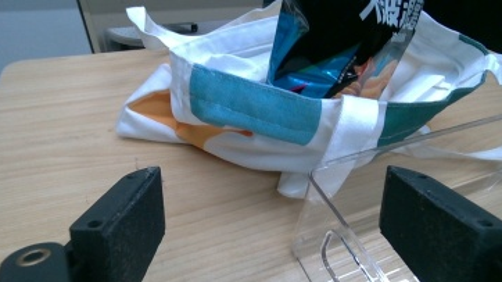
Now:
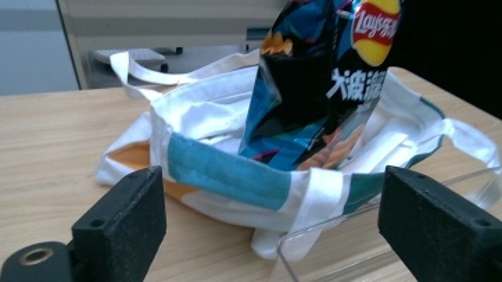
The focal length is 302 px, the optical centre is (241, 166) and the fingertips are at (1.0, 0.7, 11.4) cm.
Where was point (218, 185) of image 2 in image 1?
[243, 118]
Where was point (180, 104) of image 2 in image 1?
[200, 55]
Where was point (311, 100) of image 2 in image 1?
[342, 24]
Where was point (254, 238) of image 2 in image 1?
[280, 183]
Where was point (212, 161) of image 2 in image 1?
[237, 92]
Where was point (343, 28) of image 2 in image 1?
out of view
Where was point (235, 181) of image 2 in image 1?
[261, 112]
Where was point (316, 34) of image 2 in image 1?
out of view
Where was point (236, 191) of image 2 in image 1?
[262, 123]
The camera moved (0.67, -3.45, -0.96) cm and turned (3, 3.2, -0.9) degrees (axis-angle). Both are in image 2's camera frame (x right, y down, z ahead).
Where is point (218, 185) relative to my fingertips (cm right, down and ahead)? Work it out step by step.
Match in image 1: (243, 118)
Lens distortion: small
With the camera's turn undone = (243, 118) rotated by (-3, -3.2, 0.9) degrees = (227, 134)
Parallax in y = 134 - 185 = -51 px
Pixels from centre = 134 - 166 = -32 px
Depth = (focal length · move down - pixels from centre · move ahead) / parallax = (302 · (-3.45) - (-32) · (-0.96)) / (-51) = (-1041.9 - 30.72) / (-51) = -1072.62 / (-51) = 21.0 cm
Right of the camera = (x - centre x) · depth / focal length = (218 - 241) · 21.0 / 302 = -1.6 cm
Down from the camera = (y - centre y) · depth / focal length = (185 - 166) · 21.0 / 302 = 1.3 cm
Offset = (right, down, depth) - fingertips = (-1.6, 1.3, 21.0) - (1.0, 0.7, 11.4) = (-2.6, 0.6, 9.6) cm
Would the fingertips close on that exact spot? no
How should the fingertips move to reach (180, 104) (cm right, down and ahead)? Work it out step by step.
Match in image 1: (200, 55)
Lens distortion: small
With the camera's turn undone = (200, 55) rotated by (-3, -3.2, 0.9) degrees = (185, 71)
Parallax in y = 71 - 104 = -33 px
Pixels from centre = 71 - 166 = -95 px
Depth = (focal length · move down - pixels from centre · move ahead) / parallax = (302 · (-3.45) - (-95) · (-0.96)) / (-33) = (-1041.9 - 91.2) / (-33) = -1133.1 / (-33) = 34.3 cm
Right of the camera = (x - centre x) · depth / focal length = (180 - 241) · 34.3 / 302 = -6.9 cm
Down from the camera = (y - centre y) · depth / focal length = (104 - 166) · 34.3 / 302 = -7.0 cm
Offset = (right, down, depth) - fingertips = (-6.9, -7.0, 34.3) - (1.0, 0.7, 11.4) = (-7.9, -7.7, 22.9) cm
Would the fingertips close on that exact spot? no
